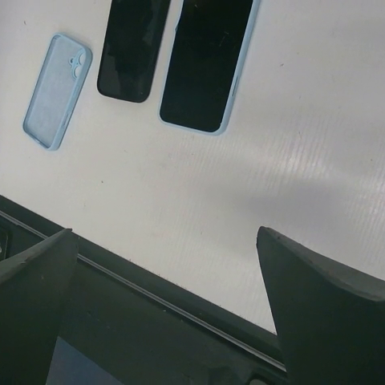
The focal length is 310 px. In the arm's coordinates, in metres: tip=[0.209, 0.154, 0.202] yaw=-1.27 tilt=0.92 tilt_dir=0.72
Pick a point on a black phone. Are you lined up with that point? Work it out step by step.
Black phone: at (134, 48)
Spot straight below the gripper: (257, 202)
Gap right in the picture ~ -0.140 m
Gap up in the picture ~ 0.174 m
Picture right, in the arm's axes = (cos(yaw), sin(yaw)) = (cos(-1.27), sin(-1.27)) = (0.296, -0.955)
Picture up, in the arm's axes = (-sin(yaw), cos(yaw)) = (0.955, 0.296)
Move = gap right * picture right + gap up * picture up = -0.140 * (0.296, -0.955) + 0.174 * (0.955, 0.296) = (0.125, 0.185) m
Goal = tip + move = (0.209, 0.154) + (0.125, 0.185) = (0.334, 0.339) m
Distance to move = sqrt(0.125**2 + 0.185**2) = 0.223 m
Lined up (within 0.02 m)? 0.223 >= 0.02, so no
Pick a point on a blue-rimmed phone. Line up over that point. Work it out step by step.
Blue-rimmed phone: at (207, 64)
Spot straight below the gripper: (257, 202)
Gap right in the picture ~ -0.050 m
Gap up in the picture ~ 0.141 m
Picture right, in the arm's axes = (cos(yaw), sin(yaw)) = (cos(-1.27), sin(-1.27)) = (0.296, -0.955)
Picture up, in the arm's axes = (-sin(yaw), cos(yaw)) = (0.955, 0.296)
Move = gap right * picture right + gap up * picture up = -0.050 * (0.296, -0.955) + 0.141 * (0.955, 0.296) = (0.120, 0.089) m
Goal = tip + move = (0.209, 0.154) + (0.120, 0.089) = (0.329, 0.243) m
Distance to move = sqrt(0.120**2 + 0.089**2) = 0.149 m
Lined up before the move (within 0.02 m)? 0.149 >= 0.02, so no
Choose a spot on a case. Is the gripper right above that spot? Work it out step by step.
Case: at (56, 90)
Spot straight below the gripper: (257, 202)
Gap right in the picture ~ -0.280 m
Gap up in the picture ~ 0.148 m
Picture right, in the arm's axes = (cos(yaw), sin(yaw)) = (cos(-1.27), sin(-1.27)) = (0.296, -0.955)
Picture up, in the arm's axes = (-sin(yaw), cos(yaw)) = (0.955, 0.296)
Move = gap right * picture right + gap up * picture up = -0.280 * (0.296, -0.955) + 0.148 * (0.955, 0.296) = (0.058, 0.311) m
Goal = tip + move = (0.209, 0.154) + (0.058, 0.311) = (0.267, 0.465) m
Distance to move = sqrt(0.058**2 + 0.311**2) = 0.316 m
Lined up (within 0.02 m)? 0.316 >= 0.02, so no
